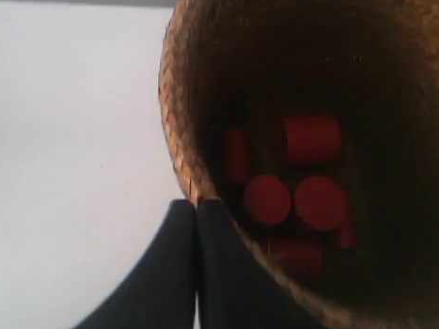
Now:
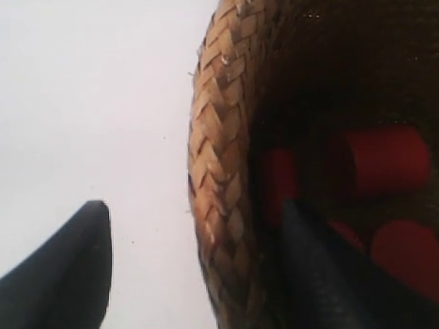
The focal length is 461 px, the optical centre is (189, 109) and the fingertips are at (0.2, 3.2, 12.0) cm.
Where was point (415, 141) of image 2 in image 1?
[331, 123]
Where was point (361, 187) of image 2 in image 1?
[291, 154]
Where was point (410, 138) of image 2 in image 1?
[328, 121]
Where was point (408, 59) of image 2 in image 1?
[321, 60]
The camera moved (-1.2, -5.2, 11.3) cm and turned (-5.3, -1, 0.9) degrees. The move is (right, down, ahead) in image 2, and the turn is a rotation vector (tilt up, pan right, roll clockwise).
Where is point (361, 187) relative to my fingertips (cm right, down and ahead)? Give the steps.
Same point in image 1: (291, 154)
Lens distortion: small
Without the rotation = (291, 154) rotated by (5.3, 1, -0.9) degrees = (299, 110)
Shift in y = 110 − 187 = -77 px
Pixels from centre = 110 − 109 = 1 px
Depth = (focal length × move down − pixels from centre × move ahead) / shift = (461 × (-5.2) − 1 × 11.3) / (-77) = (-2397.2 − 11.3) / (-77) = -2408.5 / (-77) = 31.3 cm
Right of the camera = (x − centre x) × depth / focal length = (361 − 189) × 31.3 / 461 = 11.7 cm
Down from the camera = (y − centre y) × depth / focal length = (187 − 109) × 31.3 / 461 = 5.3 cm
From the fingertips = (right, down, depth) − fingertips = (11.7, 5.3, 31.3) − (0.2, 3.2, 12.0) = (11.5, 2.1, 19.3) cm
Between the fingers? no
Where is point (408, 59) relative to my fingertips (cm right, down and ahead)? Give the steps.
Same point in image 1: (321, 60)
Lens distortion: small
Without the rotation = (321, 60) rotated by (5.3, 1, -0.9) degrees = (331, 14)
Shift in x = 331 − 408 = -77 px
Pixels from centre = 331 − 189 = 142 px
Depth = (focal length × move right − pixels from centre × move ahead) / shift = (461 × (-1.2) − 142 × 11.3) / (-77) = (-553.2 − 1604.6) / (-77) = -2157.8 / (-77) = 28.0 cm
Right of the camera ≈ 13.1 cm
Down from the camera ≈ -3.0 cm
From the fingertips = (right, down, depth) − fingertips = (13.1, -3.0, 28.0) − (0.2, 3.2, 12.0) = (12.9, -6.2, 16.0) cm
Between the fingers? no
